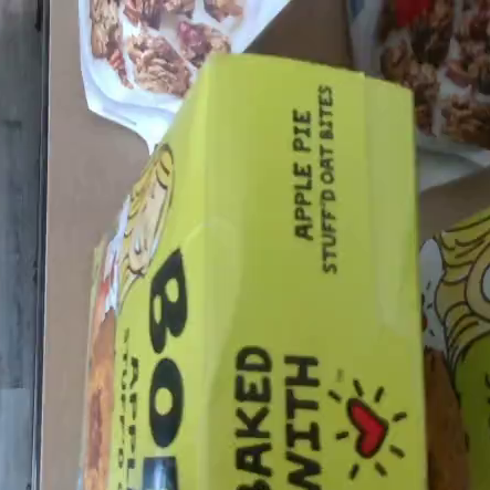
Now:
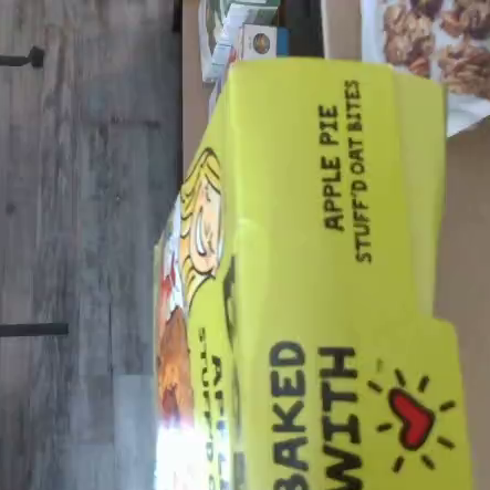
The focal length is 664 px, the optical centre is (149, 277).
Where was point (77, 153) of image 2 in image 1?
out of view
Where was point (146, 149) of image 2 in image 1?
[6, 150]
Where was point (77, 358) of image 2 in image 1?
out of view
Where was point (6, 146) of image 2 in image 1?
out of view
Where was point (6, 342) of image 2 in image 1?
out of view
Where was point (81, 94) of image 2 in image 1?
out of view
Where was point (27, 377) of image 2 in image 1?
out of view
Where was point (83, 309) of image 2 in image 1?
out of view
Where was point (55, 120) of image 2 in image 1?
out of view
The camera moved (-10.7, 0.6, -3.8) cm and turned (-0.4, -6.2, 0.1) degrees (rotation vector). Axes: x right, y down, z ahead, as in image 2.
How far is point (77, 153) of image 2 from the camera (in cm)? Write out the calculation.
Match in image 1: out of view, so can't triangulate
Estimated depth ≈ 109.5 cm
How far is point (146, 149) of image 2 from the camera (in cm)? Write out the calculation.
Match in image 1: (6, 150)
Lens distortion: small
With the camera's turn undone = (6, 150) rotated by (0.4, 6.2, -0.1) degrees = (79, 148)
Parallax in x = 79 - 146 = -67 px
Pixels from centre = 79 - 149 = -70 px
Depth = (focal length · move right - pixels from centre · move ahead) / parallax = (664 · (-10.7) - (-70) · (-3.8)) / (-67) = (-7104.8 - 266) / (-67) = -7370.8 / (-67) = 110.0 cm
